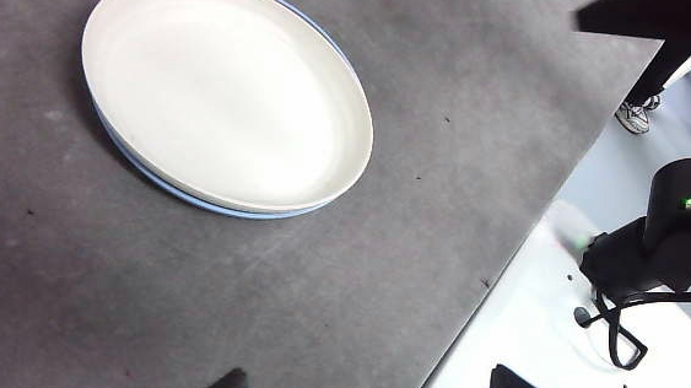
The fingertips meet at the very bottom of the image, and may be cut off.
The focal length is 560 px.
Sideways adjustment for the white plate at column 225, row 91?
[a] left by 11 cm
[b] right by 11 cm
[a]

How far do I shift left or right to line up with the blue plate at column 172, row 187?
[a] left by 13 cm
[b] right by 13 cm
[a]

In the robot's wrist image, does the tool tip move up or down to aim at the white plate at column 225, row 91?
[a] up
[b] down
[a]

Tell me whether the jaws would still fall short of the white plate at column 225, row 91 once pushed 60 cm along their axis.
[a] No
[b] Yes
[a]

